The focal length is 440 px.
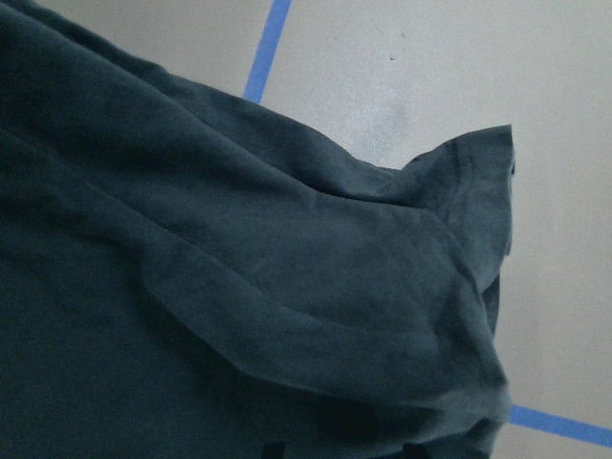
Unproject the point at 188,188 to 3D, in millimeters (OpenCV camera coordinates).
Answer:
(-60, -20, 225)

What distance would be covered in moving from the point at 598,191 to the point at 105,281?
1.025 feet

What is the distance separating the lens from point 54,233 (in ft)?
0.695

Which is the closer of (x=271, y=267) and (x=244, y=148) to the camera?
(x=271, y=267)

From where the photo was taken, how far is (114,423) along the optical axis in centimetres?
19.7

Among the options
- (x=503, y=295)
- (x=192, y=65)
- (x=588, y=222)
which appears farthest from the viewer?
(x=588, y=222)

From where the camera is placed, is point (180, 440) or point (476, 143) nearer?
point (180, 440)

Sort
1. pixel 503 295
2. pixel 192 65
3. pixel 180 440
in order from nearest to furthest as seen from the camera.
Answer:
1. pixel 180 440
2. pixel 192 65
3. pixel 503 295

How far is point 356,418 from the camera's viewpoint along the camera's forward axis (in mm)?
212

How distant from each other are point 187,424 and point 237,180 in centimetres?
11.9

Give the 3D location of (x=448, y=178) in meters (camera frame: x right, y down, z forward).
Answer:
(0.076, -0.027, 0.236)

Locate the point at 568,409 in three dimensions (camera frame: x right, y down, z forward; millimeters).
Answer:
(150, 105, 254)

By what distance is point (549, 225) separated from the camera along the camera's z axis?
282 mm

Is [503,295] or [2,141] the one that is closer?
[2,141]

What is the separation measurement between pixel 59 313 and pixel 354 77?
202 mm

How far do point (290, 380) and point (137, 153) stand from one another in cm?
13.5

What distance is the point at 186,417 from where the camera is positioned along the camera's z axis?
0.203 meters

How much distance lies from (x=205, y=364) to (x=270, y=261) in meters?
0.058

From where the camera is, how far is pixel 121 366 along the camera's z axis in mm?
204

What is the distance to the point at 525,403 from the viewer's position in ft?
0.809

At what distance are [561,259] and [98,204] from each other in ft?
0.887

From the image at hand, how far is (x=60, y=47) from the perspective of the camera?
0.713 ft

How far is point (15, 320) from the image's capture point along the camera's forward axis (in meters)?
0.202
